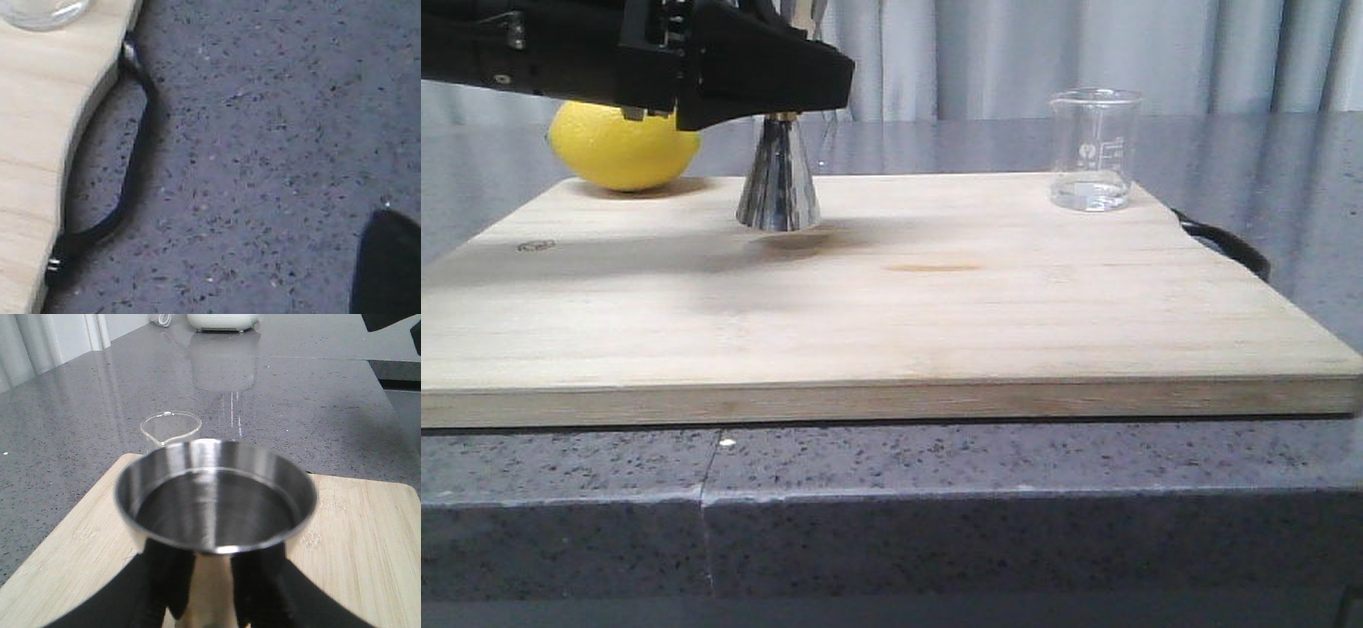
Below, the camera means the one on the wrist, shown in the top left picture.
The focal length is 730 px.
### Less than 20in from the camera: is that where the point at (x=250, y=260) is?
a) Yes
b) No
a

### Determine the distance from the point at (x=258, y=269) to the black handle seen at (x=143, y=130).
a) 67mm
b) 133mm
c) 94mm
a

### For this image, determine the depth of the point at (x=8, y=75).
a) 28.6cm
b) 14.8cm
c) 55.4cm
a

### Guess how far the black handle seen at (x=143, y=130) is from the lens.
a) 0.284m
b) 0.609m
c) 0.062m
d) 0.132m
a

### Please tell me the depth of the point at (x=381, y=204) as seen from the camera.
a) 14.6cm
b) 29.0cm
b

